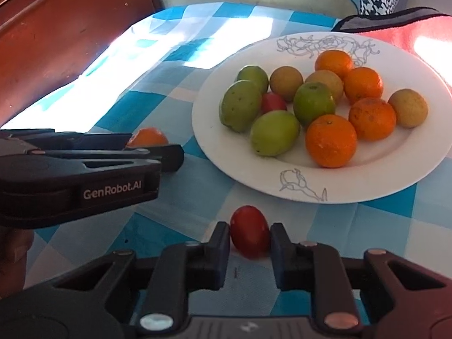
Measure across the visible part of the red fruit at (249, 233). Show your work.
True size ≈ 2.5 cm
Opposite edges: (248, 205), (251, 259)
Size in the image = √((251 - 248)² + (259 - 205)²) = 54 px
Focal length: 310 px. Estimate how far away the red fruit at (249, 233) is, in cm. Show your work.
Depth = focal length × true size / size in the image = 310 × 2.5 / 54 = 14.4 cm
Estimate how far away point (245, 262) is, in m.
0.165
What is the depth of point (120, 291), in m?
0.072
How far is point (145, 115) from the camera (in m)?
0.274
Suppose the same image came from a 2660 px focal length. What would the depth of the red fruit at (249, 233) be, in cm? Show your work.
Depth = focal length × true size / size in the image = 2660 × 2.5 / 54 = 123.1 cm
